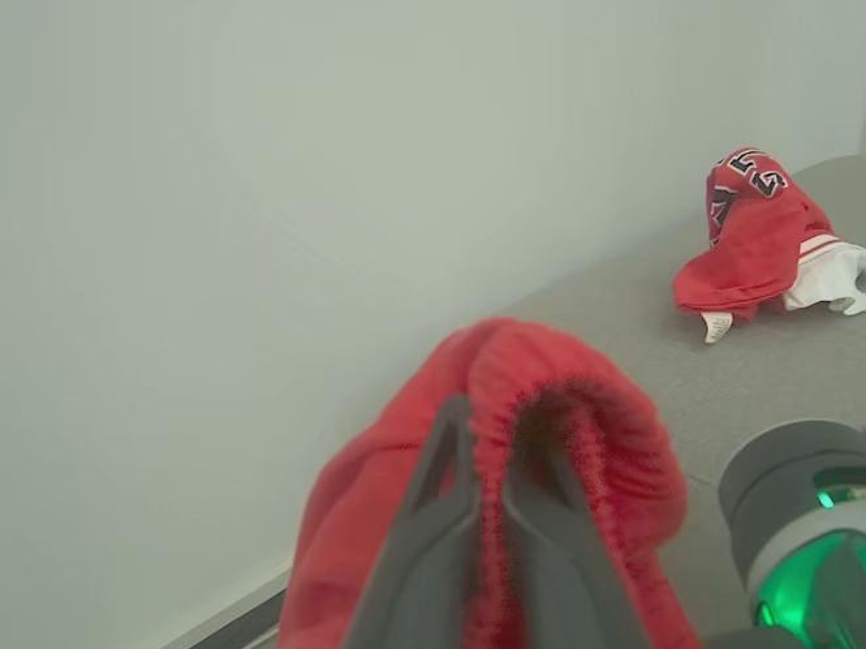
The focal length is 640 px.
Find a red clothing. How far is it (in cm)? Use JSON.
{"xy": [765, 215], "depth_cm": 52.7}
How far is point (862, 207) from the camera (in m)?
0.828
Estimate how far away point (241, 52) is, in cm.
53.3
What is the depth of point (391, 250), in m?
0.725
